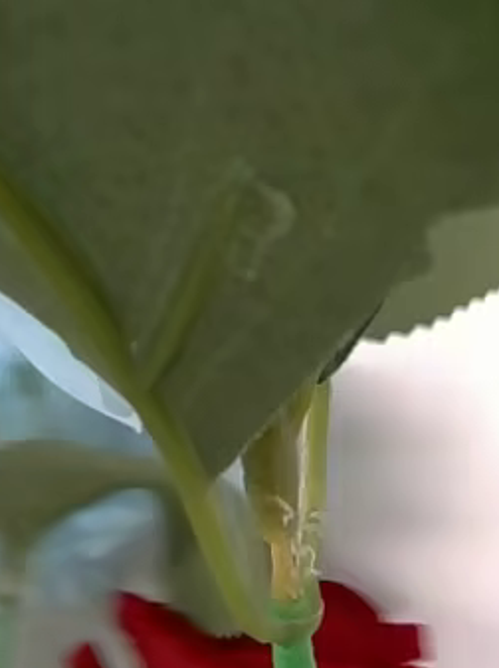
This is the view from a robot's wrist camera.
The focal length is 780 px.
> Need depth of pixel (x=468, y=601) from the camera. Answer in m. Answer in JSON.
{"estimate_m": 0.222}
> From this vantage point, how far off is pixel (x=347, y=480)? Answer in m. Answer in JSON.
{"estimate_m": 0.247}
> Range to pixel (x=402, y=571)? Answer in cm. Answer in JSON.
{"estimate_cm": 23.2}
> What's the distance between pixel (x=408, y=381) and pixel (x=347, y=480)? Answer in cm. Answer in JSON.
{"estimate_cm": 3.7}
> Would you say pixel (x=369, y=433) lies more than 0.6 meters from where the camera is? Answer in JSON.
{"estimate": false}
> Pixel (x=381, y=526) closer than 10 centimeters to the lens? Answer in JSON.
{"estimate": false}
